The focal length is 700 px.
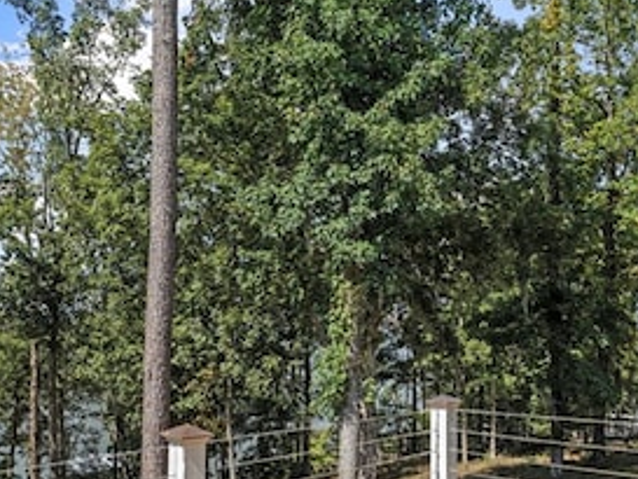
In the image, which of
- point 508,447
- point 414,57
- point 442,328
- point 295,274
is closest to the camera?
point 414,57

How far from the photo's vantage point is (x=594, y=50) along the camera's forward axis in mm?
12821

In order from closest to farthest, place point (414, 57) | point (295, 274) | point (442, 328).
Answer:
point (414, 57)
point (295, 274)
point (442, 328)

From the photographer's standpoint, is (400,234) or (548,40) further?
(548,40)

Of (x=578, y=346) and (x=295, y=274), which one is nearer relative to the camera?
(x=295, y=274)

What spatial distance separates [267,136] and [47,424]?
1032 cm

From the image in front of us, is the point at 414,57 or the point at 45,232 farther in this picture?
the point at 45,232

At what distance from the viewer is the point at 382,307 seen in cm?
857

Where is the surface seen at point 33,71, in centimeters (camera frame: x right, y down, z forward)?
(-552, -319, 1385)

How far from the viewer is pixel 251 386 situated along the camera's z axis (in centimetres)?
1273

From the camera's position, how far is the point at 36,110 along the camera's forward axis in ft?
45.5

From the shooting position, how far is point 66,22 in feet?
45.8

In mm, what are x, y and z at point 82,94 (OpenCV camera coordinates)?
(-4575, -2743, 13805)

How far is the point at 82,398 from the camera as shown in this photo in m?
15.5

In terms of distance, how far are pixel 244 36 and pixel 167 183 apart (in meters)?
5.07

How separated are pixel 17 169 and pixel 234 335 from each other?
212 inches

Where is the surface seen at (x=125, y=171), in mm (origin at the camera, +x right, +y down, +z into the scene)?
(-3326, -1115, 12065)

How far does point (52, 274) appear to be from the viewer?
12672 millimetres

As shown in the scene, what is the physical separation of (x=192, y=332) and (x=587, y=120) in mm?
7893

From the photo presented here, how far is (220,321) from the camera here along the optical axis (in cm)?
1271

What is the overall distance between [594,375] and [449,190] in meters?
5.33

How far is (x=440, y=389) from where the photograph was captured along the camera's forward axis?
14.8 m

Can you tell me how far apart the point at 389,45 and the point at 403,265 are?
2.73 metres
